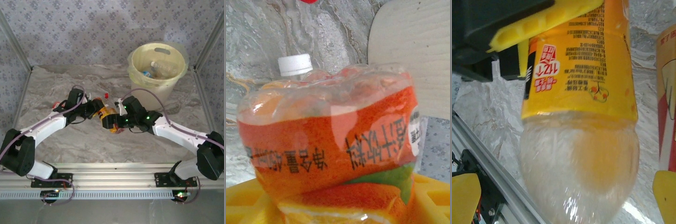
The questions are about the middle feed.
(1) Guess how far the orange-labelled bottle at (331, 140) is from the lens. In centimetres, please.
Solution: Its depth is about 5.2cm.
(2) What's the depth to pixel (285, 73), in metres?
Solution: I'd estimate 0.165m.
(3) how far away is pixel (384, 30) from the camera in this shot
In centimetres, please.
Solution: Depth: 29.3cm.
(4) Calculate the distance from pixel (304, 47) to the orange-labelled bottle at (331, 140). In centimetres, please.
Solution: About 19.2cm.
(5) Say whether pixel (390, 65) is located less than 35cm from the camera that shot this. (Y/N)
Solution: Y
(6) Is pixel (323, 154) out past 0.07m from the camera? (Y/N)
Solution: N
